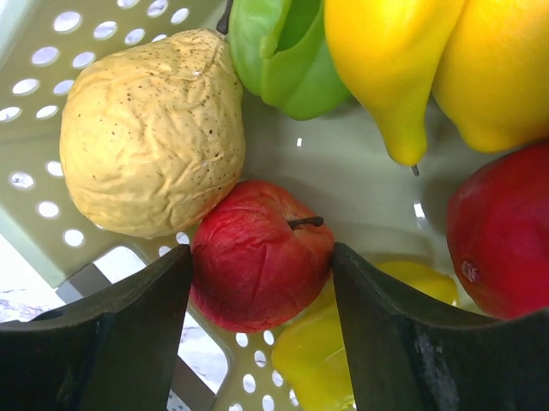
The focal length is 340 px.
How big is the sideways gap from the hand to the basket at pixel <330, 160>, and which way (mm)?
=> Right: 32 mm
Along the viewing direction, how far away is the red food at pixel <262, 270> (mm)?
=> About 123 mm
